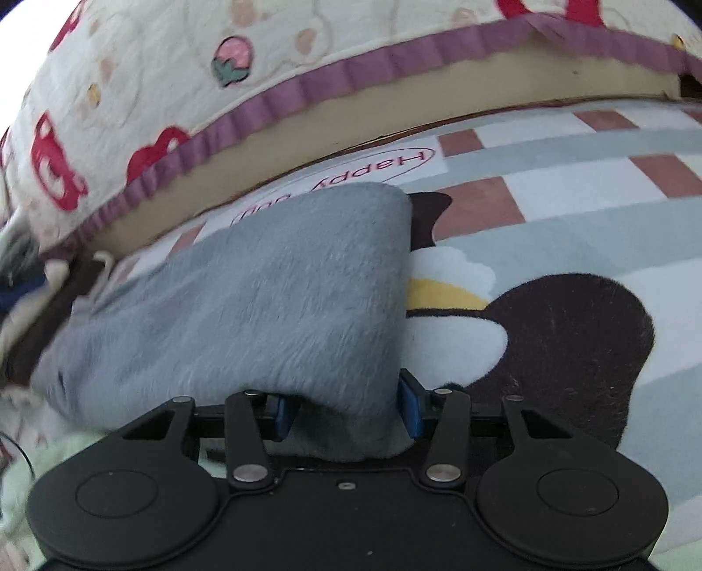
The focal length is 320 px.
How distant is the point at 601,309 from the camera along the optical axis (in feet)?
0.440

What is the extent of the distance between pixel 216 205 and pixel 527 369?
543mm

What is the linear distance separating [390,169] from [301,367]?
28.7cm

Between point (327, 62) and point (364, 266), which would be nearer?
point (364, 266)

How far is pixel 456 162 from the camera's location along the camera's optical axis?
29.0 cm

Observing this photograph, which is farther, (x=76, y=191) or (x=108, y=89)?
(x=76, y=191)

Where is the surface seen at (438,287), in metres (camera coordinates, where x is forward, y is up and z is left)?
(0.196, 0.011, -0.060)

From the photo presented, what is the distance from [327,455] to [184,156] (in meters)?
0.526

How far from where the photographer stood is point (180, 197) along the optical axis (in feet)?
1.729

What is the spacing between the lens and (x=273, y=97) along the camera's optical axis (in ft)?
1.247

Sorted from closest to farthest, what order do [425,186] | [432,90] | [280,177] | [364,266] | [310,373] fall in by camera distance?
[310,373], [364,266], [425,186], [432,90], [280,177]

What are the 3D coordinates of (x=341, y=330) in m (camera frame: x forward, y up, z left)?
(0.118, -0.009, 0.000)

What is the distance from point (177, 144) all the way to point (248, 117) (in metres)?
0.140

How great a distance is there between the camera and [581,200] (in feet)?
0.617

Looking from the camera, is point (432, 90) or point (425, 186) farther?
point (432, 90)

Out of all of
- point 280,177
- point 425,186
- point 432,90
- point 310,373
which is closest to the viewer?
point 310,373

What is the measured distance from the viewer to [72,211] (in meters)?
0.564

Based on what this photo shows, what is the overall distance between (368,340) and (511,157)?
0.852 feet

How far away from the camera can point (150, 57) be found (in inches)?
12.77

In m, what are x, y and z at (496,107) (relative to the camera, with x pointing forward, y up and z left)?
(0.343, 0.265, -0.206)

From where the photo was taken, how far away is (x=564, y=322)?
0.466ft

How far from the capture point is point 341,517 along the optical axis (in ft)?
0.154

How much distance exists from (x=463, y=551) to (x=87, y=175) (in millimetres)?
776
